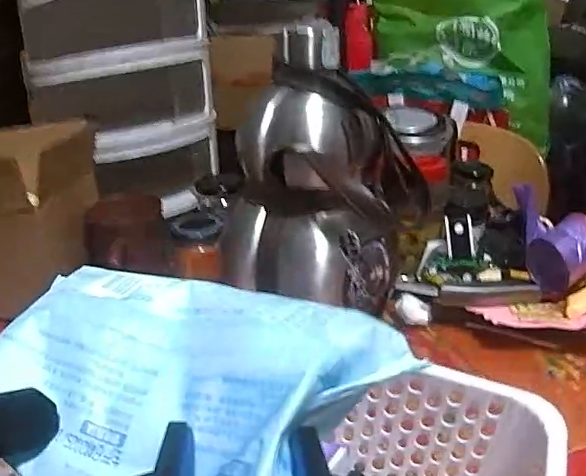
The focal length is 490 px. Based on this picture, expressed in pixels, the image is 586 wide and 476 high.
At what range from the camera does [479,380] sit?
9.33 inches

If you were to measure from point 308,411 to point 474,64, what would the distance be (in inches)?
37.35

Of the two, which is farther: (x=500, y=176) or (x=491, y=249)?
(x=500, y=176)

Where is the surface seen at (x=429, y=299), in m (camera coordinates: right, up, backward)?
(0.141, -0.060, -0.484)

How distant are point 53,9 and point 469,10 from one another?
76.5 cm

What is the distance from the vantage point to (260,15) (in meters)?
0.855

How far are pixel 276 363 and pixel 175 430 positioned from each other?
34 millimetres

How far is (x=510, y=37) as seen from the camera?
33.96 inches

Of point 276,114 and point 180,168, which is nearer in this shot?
point 276,114

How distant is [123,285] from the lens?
16.4cm

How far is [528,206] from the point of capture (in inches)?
20.84

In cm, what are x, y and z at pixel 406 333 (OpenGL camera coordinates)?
(11.4, -9.3, -46.7)

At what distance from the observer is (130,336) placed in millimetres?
145

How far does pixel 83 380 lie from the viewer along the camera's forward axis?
0.138 m

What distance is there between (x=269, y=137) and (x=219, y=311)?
256 millimetres

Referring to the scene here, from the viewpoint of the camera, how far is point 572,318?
17.35 inches

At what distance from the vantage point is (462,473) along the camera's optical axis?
0.828 feet

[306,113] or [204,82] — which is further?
[204,82]

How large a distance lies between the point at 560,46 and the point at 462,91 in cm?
30.9

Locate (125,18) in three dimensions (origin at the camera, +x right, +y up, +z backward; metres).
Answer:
(-0.179, 0.254, -0.484)

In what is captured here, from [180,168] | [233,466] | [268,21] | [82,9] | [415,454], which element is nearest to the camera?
[233,466]

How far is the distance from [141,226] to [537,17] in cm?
91.2

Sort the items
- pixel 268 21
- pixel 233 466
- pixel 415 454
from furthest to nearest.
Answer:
pixel 268 21
pixel 415 454
pixel 233 466
